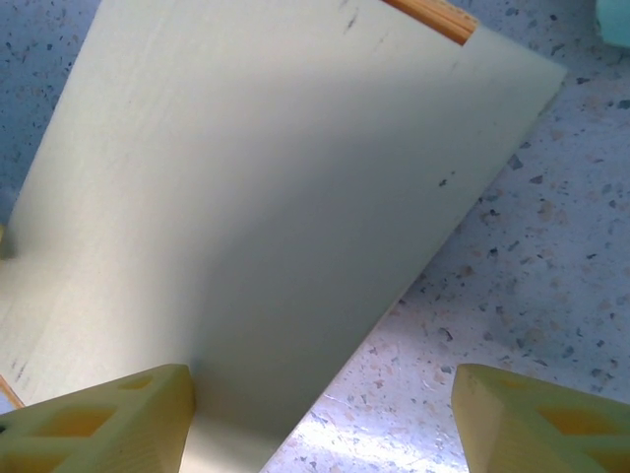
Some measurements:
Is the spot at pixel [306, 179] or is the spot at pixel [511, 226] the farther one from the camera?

The spot at pixel [511, 226].

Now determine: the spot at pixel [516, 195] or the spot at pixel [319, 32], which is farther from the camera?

The spot at pixel [516, 195].

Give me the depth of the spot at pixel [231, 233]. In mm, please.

91mm.

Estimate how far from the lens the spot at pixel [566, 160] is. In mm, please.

100mm.

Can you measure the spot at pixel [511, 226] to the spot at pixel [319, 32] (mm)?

71mm.

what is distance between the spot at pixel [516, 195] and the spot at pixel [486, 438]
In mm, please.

62mm.

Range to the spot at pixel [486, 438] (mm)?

77mm.

